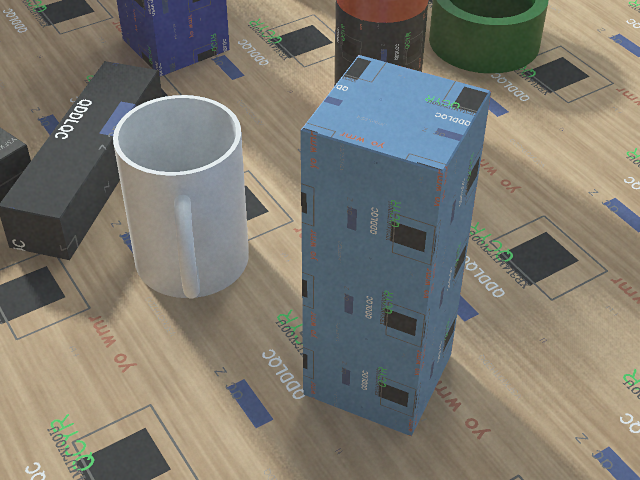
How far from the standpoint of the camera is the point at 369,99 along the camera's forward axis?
1.618ft

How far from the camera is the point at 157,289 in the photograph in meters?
0.682

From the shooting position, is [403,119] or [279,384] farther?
[279,384]

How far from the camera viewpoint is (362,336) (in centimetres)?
55.9

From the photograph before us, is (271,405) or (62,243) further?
(62,243)

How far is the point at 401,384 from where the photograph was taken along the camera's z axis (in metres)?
0.572

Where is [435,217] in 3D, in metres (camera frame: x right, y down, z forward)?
(0.054, -0.011, 0.476)

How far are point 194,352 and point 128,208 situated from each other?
10.1 cm

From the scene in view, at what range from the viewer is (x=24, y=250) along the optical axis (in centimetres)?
70.9

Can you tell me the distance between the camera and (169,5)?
81.8 centimetres

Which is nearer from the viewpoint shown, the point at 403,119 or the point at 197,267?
the point at 403,119

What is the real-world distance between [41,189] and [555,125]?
40.2 centimetres

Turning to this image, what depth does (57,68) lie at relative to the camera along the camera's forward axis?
2.838ft

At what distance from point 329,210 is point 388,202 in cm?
3.5

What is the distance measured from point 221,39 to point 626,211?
36.8 cm

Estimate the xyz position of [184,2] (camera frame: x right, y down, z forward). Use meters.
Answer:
(-0.110, -0.193, 0.825)

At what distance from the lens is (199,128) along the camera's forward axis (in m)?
0.673

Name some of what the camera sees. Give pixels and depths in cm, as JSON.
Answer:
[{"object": "box", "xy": [386, 236], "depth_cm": 49.9}]
